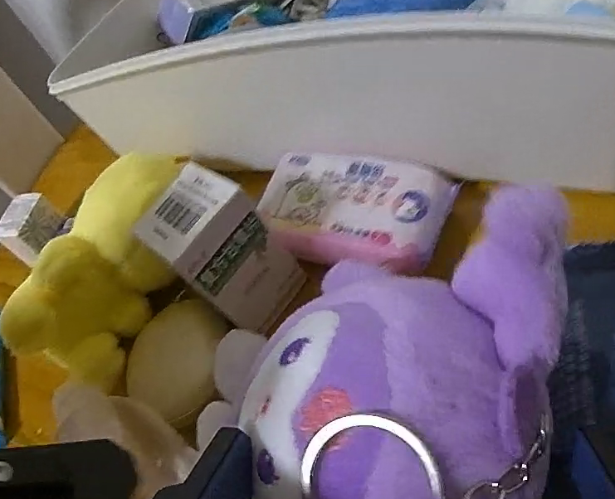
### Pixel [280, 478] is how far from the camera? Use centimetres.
9.9 cm from the camera.

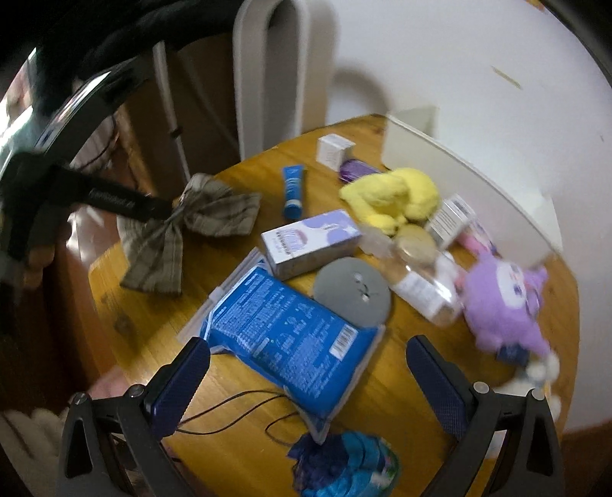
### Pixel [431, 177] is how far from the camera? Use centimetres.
25.7 cm from the camera.

